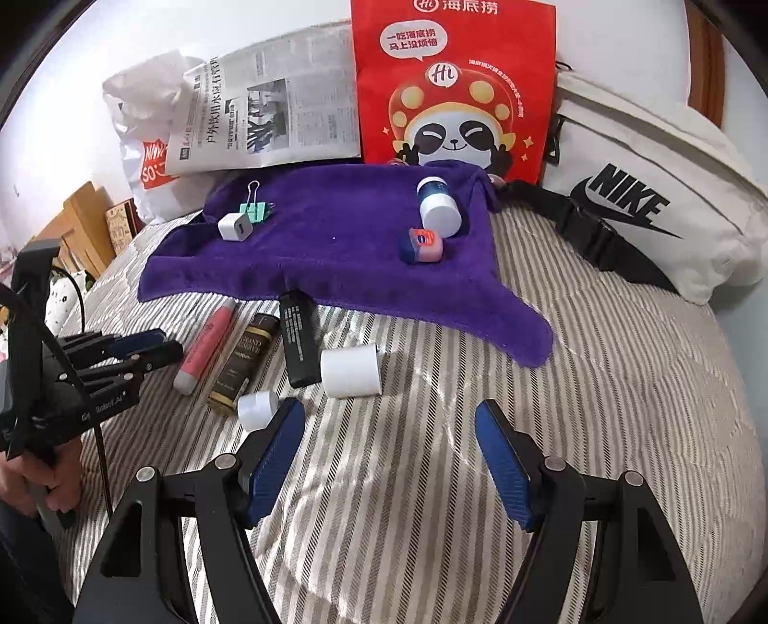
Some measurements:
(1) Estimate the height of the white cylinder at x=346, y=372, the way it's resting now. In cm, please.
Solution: 3 cm.
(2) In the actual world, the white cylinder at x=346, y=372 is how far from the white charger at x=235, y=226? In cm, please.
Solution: 23 cm.
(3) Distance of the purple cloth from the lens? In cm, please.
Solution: 28 cm.
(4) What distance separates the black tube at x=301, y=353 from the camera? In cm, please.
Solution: 18 cm.
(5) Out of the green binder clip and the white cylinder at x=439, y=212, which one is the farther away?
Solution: The green binder clip.
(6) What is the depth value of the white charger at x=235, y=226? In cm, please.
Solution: 27 cm.
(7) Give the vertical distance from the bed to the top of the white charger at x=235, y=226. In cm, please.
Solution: 3 cm.
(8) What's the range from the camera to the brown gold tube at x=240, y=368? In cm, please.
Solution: 18 cm.
